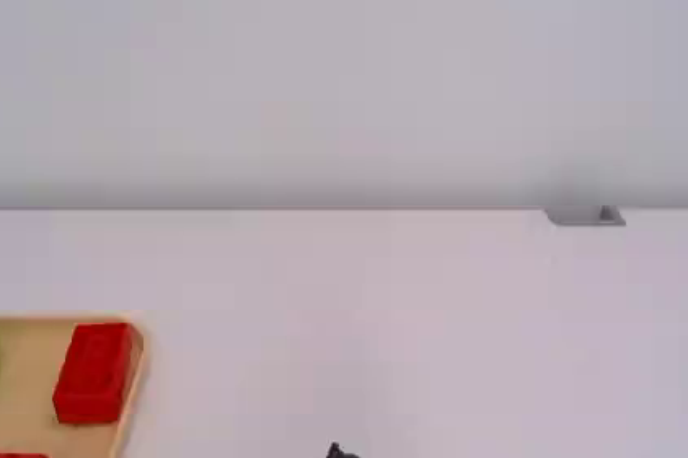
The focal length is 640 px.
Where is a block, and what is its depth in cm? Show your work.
Pixel: (90, 388)
Edge pixels: (60, 368), (126, 377)
Apparent size = sqrt((126 - 60)^2 + (377 - 368)^2) = 67 px
Real size: about 3.7 cm
Distance from the camera = focal length * real size / apparent size = 640 * 3.7 / 67 = 35.3 cm
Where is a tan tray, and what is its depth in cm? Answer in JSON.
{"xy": [10, 416], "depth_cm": 35.2}
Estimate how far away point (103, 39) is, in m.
0.517
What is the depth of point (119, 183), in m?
0.583
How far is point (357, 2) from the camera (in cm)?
51.0
